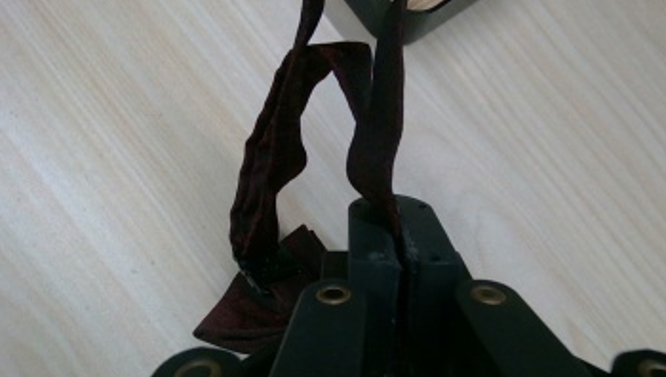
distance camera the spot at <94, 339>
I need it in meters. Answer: approximately 0.17 meters
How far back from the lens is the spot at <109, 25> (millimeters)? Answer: approximately 198 millimeters
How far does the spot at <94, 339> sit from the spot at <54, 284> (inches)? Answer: approximately 1 inch
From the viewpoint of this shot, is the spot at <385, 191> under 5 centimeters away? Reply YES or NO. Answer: NO
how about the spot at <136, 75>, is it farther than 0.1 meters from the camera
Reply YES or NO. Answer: YES
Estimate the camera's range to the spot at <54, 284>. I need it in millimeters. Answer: approximately 173 millimeters
